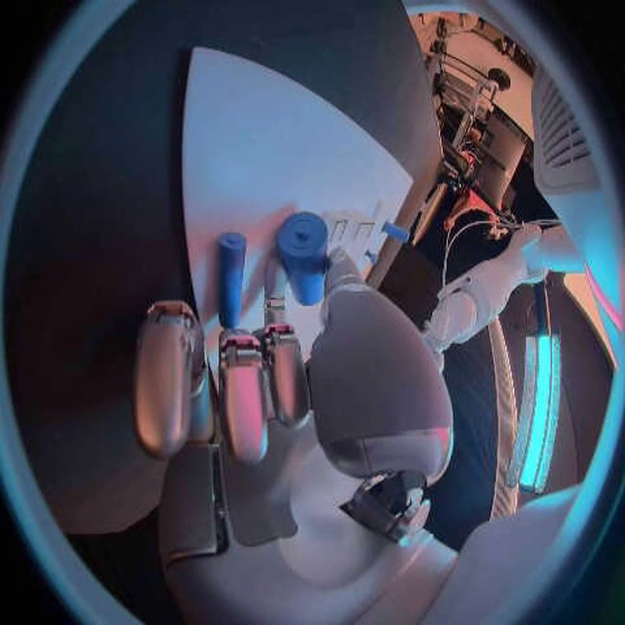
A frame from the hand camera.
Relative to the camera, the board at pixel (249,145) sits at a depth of 67 millimeters.
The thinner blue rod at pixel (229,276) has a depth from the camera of 88 millimeters.
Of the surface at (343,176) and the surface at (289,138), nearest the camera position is the surface at (289,138).
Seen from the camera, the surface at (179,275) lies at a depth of 78 millimeters.
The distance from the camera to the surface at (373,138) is 129 millimeters.
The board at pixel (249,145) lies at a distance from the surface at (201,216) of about 36 millimeters.
